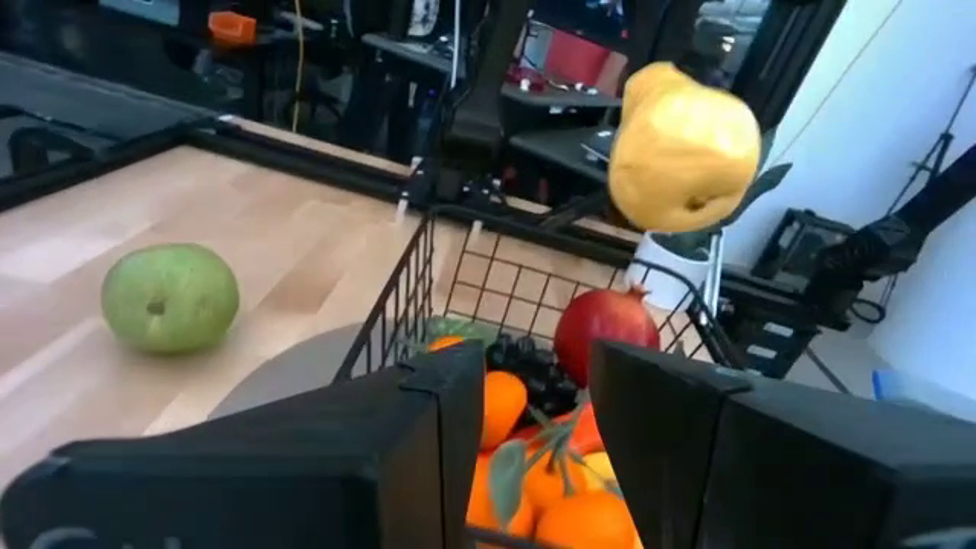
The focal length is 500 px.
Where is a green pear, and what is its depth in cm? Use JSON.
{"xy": [170, 299], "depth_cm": 32.9}
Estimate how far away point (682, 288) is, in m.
0.651
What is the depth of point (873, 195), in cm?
305.9
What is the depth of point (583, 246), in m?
0.734
